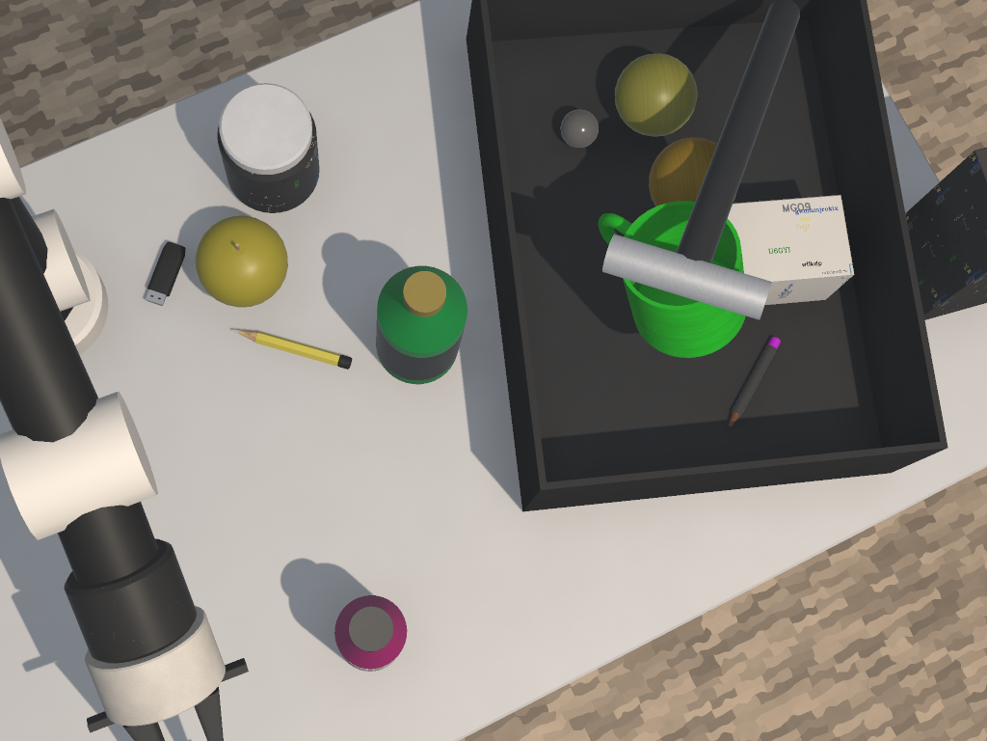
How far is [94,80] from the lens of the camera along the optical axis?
202.2 centimetres

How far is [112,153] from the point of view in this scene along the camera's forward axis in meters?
1.19

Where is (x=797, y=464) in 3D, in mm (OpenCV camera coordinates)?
(219, 68, 1066)

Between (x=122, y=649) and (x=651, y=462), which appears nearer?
(x=122, y=649)

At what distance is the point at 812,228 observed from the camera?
1146 mm

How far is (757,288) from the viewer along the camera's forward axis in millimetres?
973

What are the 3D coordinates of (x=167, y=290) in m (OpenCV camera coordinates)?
(-0.257, -0.063, 1.162)

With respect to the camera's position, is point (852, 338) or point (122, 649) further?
point (852, 338)

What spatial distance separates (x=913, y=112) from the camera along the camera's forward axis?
2.12 meters

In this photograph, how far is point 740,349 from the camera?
1.20 m

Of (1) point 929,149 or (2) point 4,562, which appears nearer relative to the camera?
(2) point 4,562

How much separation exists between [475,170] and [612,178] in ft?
0.37

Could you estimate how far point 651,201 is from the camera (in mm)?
1220

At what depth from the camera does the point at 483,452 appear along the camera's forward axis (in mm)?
1165

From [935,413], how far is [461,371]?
363 mm

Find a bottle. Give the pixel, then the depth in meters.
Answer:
(419, 324), 1.049 meters

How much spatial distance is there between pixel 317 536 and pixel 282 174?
10.95 inches

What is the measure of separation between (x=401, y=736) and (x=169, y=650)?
0.811 ft
